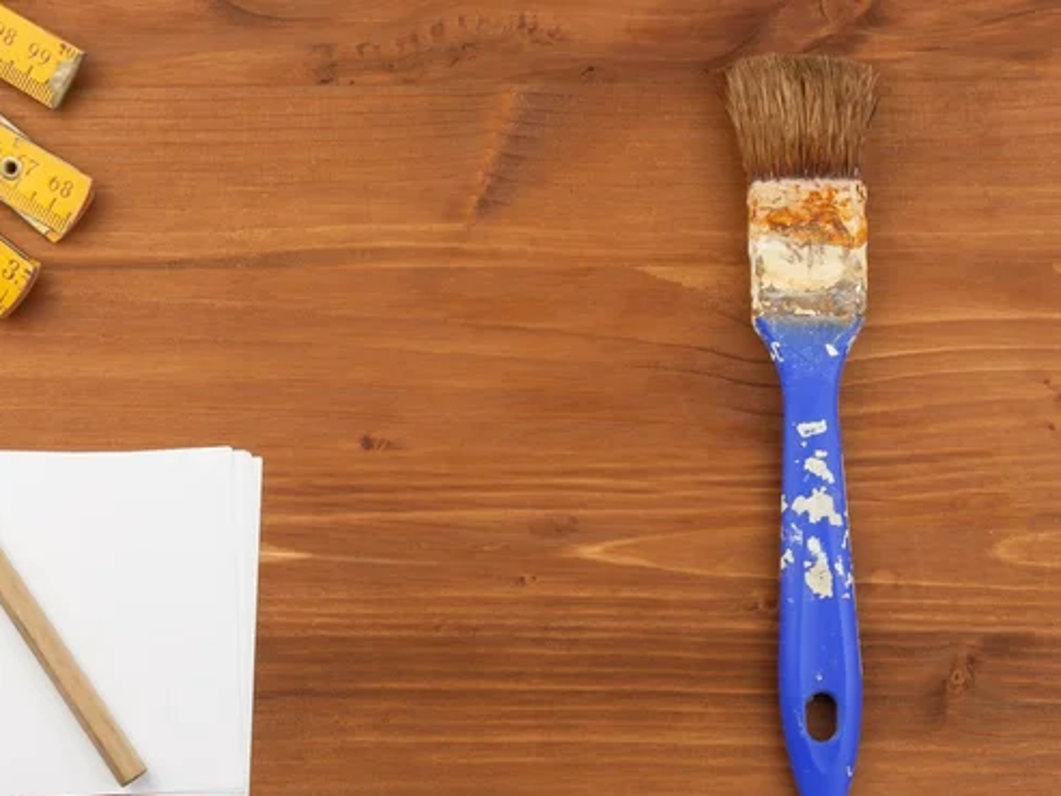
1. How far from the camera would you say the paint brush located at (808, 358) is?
0.498 m
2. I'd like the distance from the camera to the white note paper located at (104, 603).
0.505 m
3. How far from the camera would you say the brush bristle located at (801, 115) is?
0.497 m
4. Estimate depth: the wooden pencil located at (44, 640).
0.498 m
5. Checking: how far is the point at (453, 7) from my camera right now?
0.521 m
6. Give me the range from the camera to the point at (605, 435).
0.509 m
